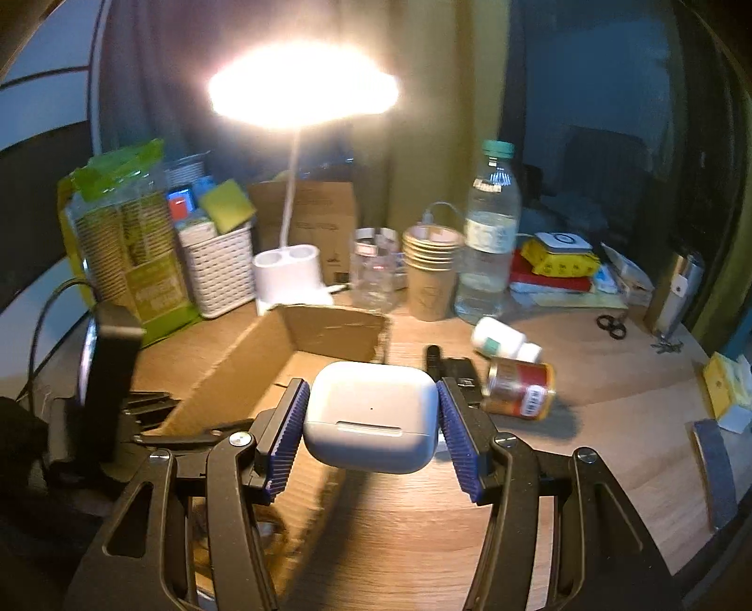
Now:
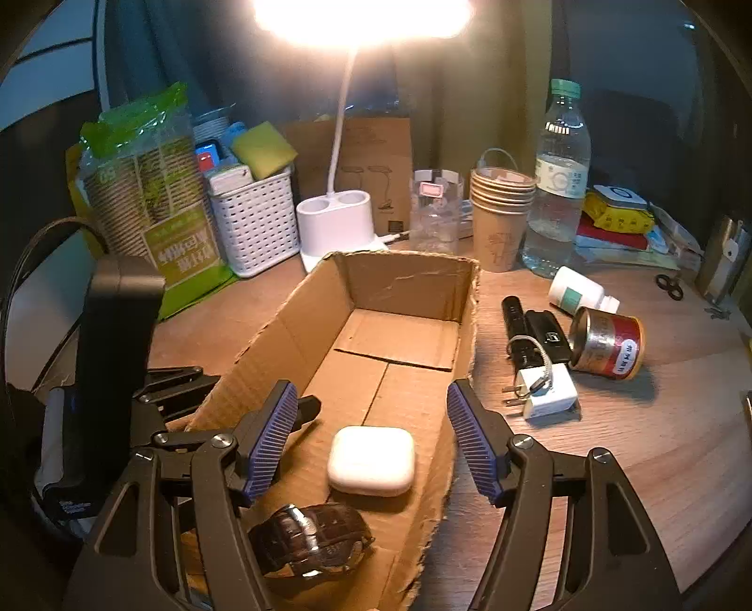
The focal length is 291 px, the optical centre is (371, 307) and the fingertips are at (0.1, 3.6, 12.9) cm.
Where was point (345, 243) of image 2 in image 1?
[294, 293]
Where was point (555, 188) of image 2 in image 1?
[481, 245]
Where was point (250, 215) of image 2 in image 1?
[214, 265]
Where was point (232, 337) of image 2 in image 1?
[193, 369]
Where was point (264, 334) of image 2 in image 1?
[217, 369]
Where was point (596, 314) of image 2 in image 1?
[503, 363]
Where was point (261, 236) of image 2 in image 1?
[223, 283]
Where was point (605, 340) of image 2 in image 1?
[509, 387]
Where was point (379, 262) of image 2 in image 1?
[312, 314]
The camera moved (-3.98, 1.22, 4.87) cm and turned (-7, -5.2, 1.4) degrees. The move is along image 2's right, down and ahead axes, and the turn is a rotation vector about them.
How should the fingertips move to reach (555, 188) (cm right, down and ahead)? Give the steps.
Match in image 1: (481, 245)
Lens distortion: too large to triangulate
Estimated depth ≈ 23.7 cm
Right of the camera ≈ 19.0 cm
Down from the camera ≈ -12.2 cm
Offset = (right, down, depth) - fingertips = (19.0, -12.2, 23.7) - (0.1, 3.6, 12.9) = (18.9, -15.8, 10.8) cm
If I closed now, would that point be between the fingertips? no
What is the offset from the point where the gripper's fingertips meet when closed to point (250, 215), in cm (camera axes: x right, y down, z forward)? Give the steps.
Match in image 1: (214, 265)
Lens distortion: too large to triangulate
Estimated depth ≈ 30.3 cm
Right of the camera ≈ -14.0 cm
Down from the camera ≈ -10.5 cm
Offset = (right, down, depth) - fingertips = (-14.0, -10.5, 30.3) - (0.1, 3.6, 12.9) = (-14.1, -14.1, 17.4) cm
If I closed now, would that point be between the fingertips? no
